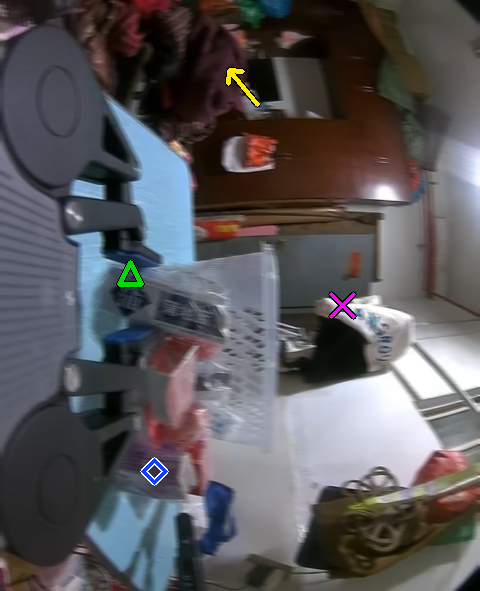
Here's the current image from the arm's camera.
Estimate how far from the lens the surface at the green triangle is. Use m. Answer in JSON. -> {"result_m": 0.129}
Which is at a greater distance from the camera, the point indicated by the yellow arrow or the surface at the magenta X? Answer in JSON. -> {"result": "surface at the magenta X"}
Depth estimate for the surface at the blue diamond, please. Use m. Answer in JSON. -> {"result_m": 0.169}
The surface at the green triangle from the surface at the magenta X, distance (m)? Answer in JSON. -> {"result_m": 1.346}
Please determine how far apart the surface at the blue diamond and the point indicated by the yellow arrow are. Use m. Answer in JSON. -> {"result_m": 1.057}
